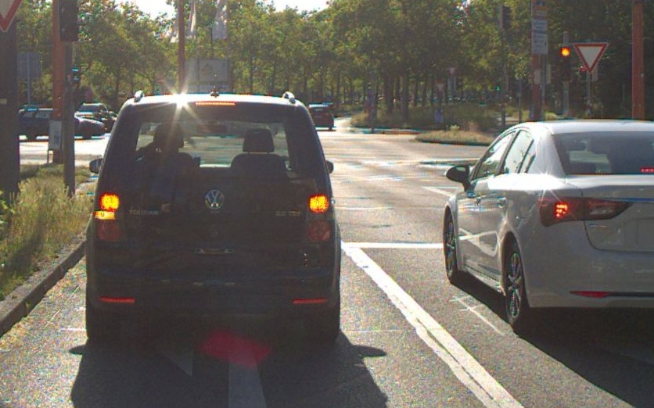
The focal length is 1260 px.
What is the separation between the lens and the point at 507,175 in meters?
10.0

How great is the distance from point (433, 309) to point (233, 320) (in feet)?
6.01

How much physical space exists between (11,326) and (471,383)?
3.19 m

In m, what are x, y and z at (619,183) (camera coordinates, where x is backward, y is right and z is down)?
(-8.41, 1.90, -0.14)

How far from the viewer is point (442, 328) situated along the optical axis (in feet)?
30.2

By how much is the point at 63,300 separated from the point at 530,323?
3.73 metres

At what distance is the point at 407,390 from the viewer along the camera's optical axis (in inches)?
284

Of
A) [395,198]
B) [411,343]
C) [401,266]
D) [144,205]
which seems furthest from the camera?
[395,198]

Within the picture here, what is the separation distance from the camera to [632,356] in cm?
828

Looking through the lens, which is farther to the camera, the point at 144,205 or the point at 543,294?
the point at 543,294

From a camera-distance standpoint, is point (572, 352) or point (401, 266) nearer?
point (572, 352)

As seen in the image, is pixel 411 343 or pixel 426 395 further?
pixel 411 343

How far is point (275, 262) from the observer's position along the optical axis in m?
7.98

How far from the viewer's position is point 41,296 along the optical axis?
1003cm

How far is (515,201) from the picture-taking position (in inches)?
367

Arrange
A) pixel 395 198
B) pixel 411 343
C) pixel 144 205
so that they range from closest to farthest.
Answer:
pixel 144 205
pixel 411 343
pixel 395 198

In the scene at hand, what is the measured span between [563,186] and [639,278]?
2.45 feet

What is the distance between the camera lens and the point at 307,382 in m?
7.52

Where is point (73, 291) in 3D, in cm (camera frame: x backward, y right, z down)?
(-1077, -218, 72)

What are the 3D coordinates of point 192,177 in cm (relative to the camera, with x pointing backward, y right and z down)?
(-962, -103, -19)

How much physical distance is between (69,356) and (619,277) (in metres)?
3.54

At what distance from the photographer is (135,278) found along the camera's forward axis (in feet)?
26.1

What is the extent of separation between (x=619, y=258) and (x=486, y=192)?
7.84ft
